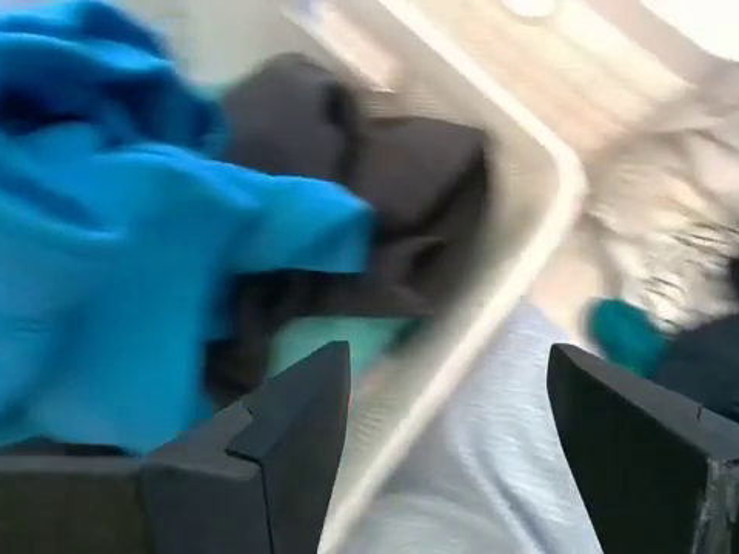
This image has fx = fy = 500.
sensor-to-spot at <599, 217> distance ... 43 cm
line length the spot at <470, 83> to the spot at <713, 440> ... 20 cm
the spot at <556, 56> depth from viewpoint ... 31 cm
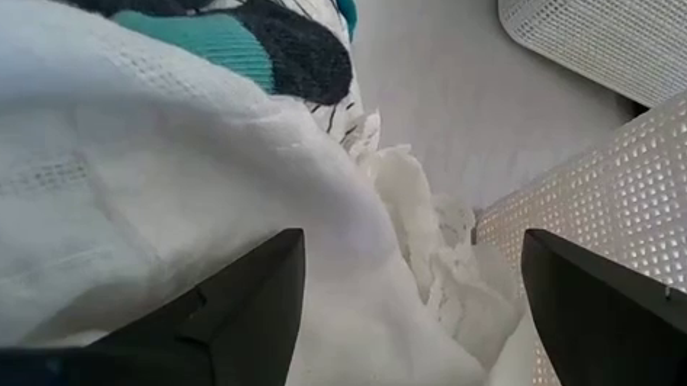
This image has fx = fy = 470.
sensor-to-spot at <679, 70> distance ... 35 cm
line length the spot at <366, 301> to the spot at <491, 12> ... 28 cm
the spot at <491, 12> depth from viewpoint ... 34 cm
